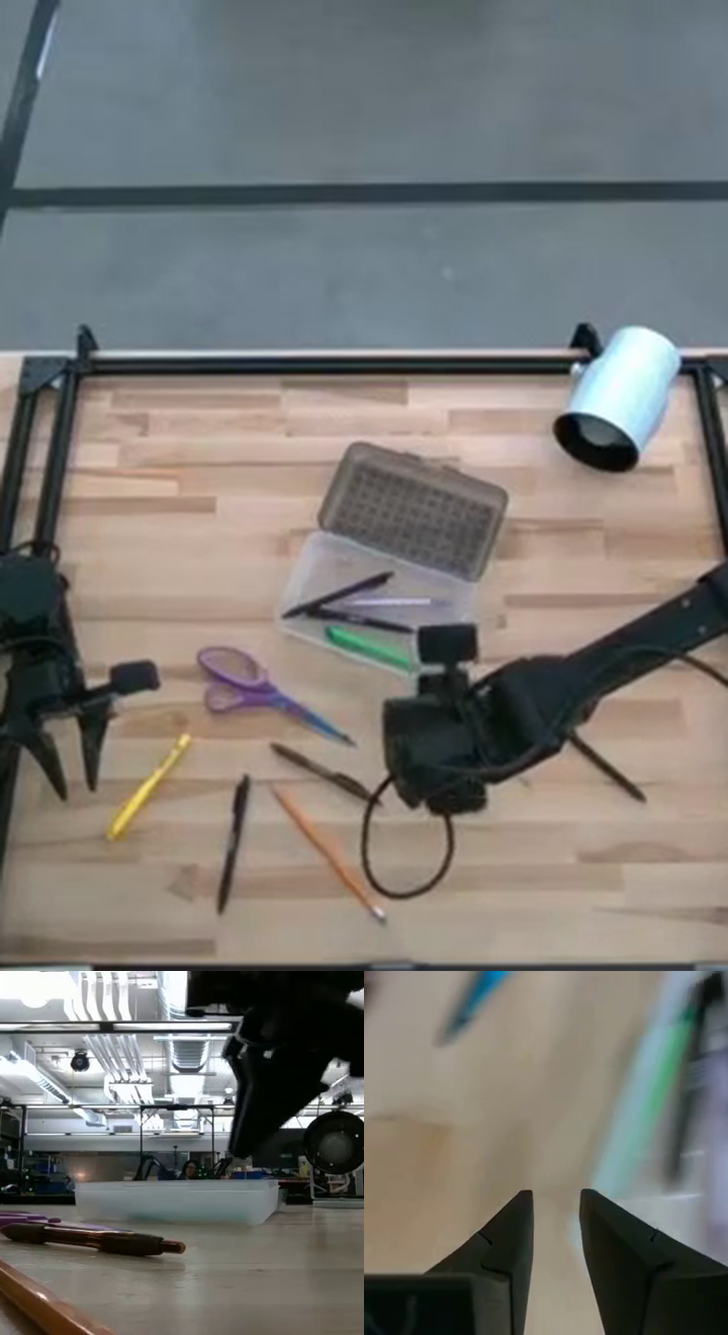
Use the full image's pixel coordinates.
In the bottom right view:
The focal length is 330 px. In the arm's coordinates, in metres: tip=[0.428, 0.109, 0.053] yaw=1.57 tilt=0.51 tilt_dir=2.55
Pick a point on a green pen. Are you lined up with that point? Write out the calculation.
Green pen: pixel (645, 1082)
Where the gripper would land: (517, 1194)
Offset right in the image ≈ 0.079 m
Offset up in the image ≈ 0.064 m
Image right, in the arm's axes = (cos(yaw), sin(yaw)) = (cos(1.57), sin(1.57)) = (0.001, 1.000)
Image up, in the arm's axes = (-sin(yaw), cos(yaw)) = (-1.000, 0.001)
Move = offset right × image right + offset up × image up = 0.079 × (0.001, 1.000) + 0.064 × (-1.000, 0.001) = (-0.064, 0.079) m
Target = tip + move = (0.428, 0.109) + (-0.064, 0.079) = (0.364, 0.188) m
Distance to move = √((-0.064)² + 0.079²) = 0.102 m
Lined up (within 0.02 m)? 0.102 ≥ 0.02, so no
